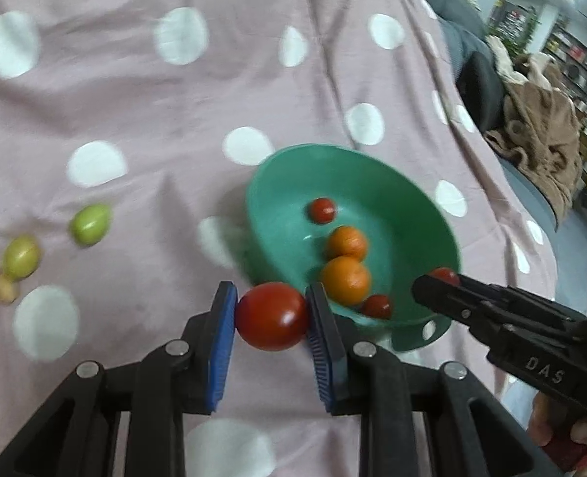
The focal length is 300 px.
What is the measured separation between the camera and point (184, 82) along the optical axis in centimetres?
31.3

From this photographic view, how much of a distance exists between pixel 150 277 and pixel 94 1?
11.10 inches

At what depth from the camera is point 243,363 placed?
0.681 ft

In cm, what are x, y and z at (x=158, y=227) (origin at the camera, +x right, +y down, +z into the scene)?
(-12.7, -0.9, 26.4)

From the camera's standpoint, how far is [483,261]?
1.308 ft

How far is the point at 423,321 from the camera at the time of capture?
19.4 centimetres

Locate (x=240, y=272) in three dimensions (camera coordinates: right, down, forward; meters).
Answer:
(-0.041, 0.027, 0.232)

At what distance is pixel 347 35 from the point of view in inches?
16.11

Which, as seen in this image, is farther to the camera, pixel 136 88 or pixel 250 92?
pixel 250 92

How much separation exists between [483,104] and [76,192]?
3.684 ft

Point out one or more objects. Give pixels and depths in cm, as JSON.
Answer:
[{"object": "green bowl", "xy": [284, 190], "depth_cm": 30.7}, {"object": "pink polka-dot cloth", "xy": [127, 91], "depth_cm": 26.7}, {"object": "red tomato", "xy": [272, 316], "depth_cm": 10.9}]

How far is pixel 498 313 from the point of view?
0.12 meters

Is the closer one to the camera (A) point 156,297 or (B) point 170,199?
(A) point 156,297

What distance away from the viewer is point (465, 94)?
33.34 inches

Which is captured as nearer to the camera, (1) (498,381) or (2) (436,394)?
(2) (436,394)

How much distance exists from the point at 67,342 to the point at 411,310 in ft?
1.01

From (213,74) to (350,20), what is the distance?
0.26 m

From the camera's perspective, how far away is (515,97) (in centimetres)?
87.3
